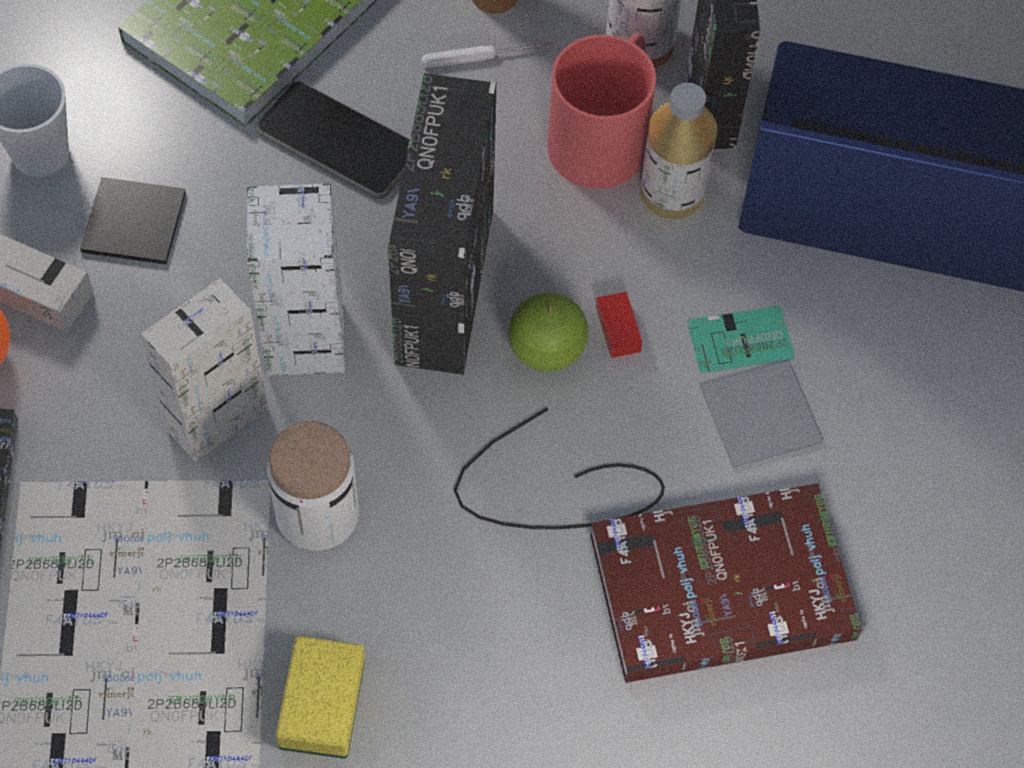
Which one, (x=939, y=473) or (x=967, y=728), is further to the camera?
(x=939, y=473)

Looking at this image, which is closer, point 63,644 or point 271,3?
point 63,644

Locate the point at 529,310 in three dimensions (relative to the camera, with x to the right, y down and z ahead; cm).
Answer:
(1.5, -6.3, 173.3)

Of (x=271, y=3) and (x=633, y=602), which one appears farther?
(x=271, y=3)

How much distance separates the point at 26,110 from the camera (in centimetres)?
185.4

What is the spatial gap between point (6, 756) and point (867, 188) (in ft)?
2.758

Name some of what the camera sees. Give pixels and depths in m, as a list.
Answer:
- card (740, 339): 1.793 m
- screwdriver (468, 55): 1.920 m

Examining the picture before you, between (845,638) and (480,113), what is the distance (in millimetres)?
522

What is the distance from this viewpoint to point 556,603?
167.1cm

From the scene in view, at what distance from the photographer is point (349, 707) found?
1590mm

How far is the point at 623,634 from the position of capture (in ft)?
5.363

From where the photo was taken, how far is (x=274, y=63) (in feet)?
6.220

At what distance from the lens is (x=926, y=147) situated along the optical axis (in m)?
1.880

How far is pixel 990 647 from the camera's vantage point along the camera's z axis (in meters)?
1.662

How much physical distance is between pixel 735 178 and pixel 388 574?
1.652 ft

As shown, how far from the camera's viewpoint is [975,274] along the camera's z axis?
1.811m

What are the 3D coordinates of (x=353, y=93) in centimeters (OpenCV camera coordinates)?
(-14.9, -27.3, 191.0)

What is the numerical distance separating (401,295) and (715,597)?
35.6cm
